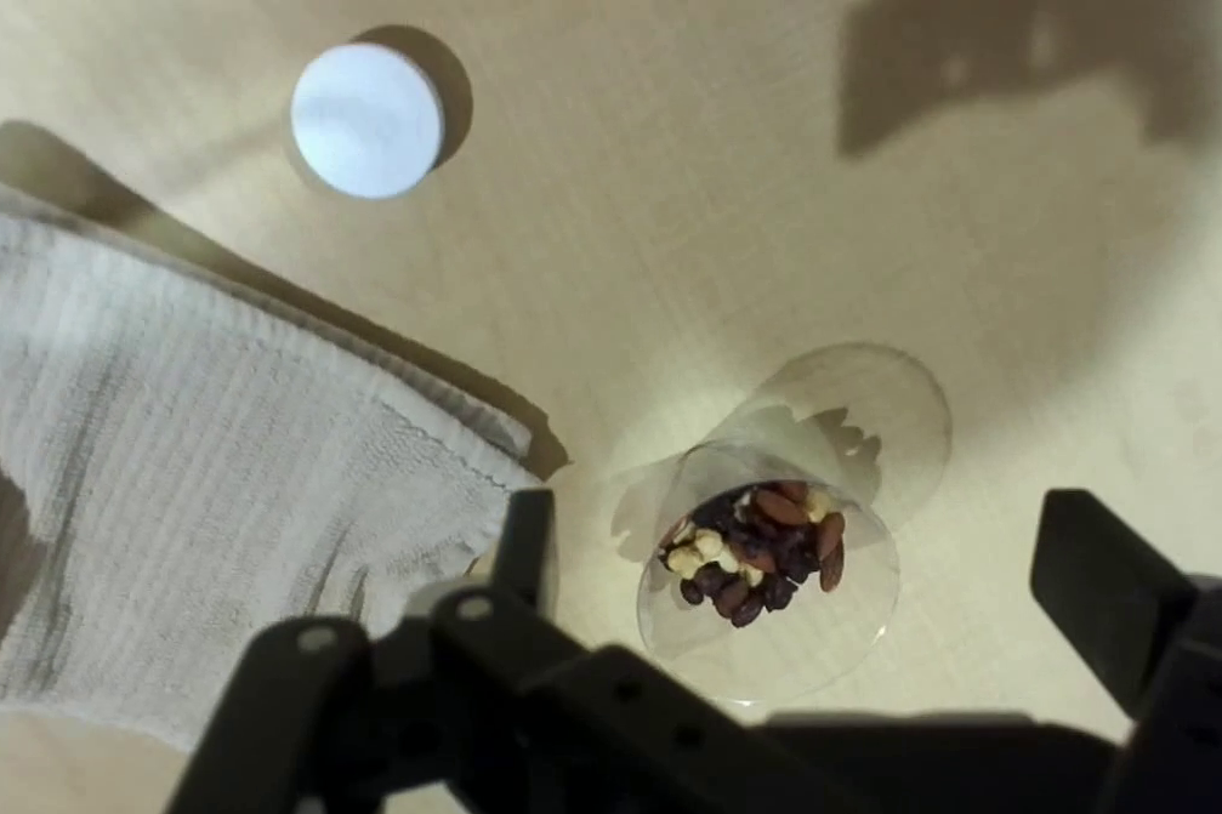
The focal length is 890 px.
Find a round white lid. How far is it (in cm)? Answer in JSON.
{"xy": [367, 119], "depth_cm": 26.6}
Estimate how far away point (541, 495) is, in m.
0.152
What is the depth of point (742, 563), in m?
0.328
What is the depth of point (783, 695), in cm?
39.8
